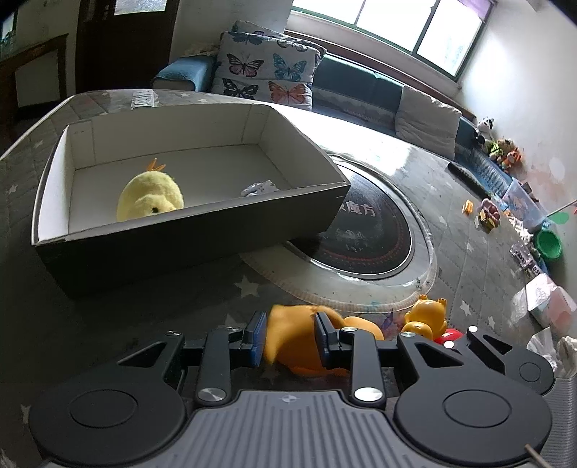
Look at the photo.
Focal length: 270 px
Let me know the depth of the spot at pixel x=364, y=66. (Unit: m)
1.75m
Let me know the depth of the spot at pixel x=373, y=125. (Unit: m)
1.81m
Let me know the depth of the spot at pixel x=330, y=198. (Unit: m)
0.25m
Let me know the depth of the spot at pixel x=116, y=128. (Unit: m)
0.25m
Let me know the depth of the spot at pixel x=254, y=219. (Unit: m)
0.22m
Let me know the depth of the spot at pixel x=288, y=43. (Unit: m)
1.27m
